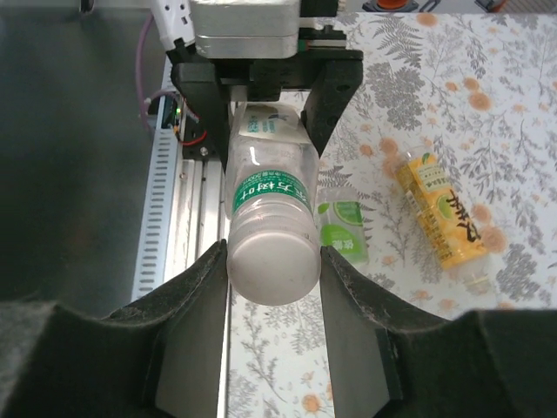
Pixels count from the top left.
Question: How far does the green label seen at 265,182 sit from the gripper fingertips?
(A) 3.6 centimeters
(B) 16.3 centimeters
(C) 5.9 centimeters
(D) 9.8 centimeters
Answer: A

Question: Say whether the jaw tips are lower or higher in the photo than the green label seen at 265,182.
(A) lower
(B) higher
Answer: A

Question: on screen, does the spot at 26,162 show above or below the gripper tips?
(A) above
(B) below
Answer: A

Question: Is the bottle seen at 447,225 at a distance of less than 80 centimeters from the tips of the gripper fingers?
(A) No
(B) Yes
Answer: B

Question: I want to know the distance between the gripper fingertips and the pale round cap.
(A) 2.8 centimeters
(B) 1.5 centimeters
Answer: B

